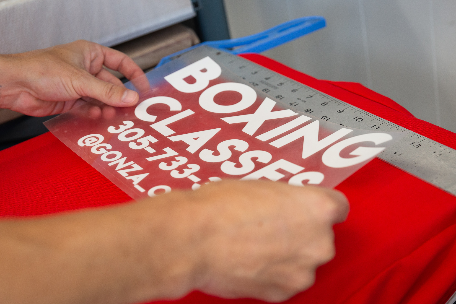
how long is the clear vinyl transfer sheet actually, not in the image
34.2 cm
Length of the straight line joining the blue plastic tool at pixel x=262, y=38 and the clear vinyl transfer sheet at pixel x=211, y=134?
24.8 cm
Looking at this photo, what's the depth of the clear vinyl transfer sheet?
60.3 cm
